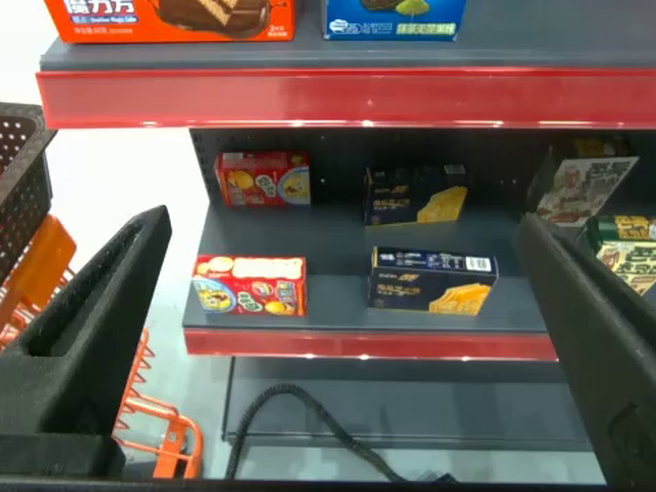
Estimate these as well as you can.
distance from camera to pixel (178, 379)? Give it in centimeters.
102 cm

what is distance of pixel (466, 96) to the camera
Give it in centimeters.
30 cm

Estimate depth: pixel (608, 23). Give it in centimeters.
33 cm

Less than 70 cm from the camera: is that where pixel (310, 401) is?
No

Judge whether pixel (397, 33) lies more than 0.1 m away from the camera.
Yes

